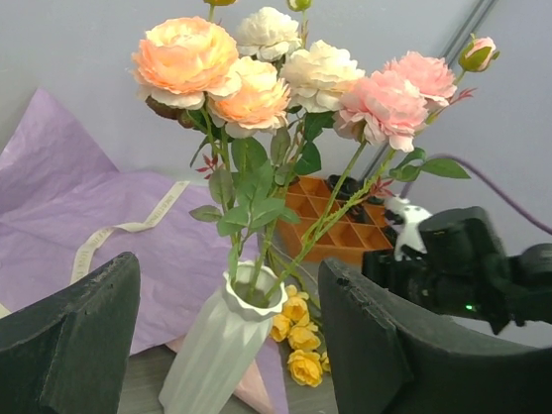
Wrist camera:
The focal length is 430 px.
Less than 23 centimeters from the camera: is that where the white ribbed vase is? No
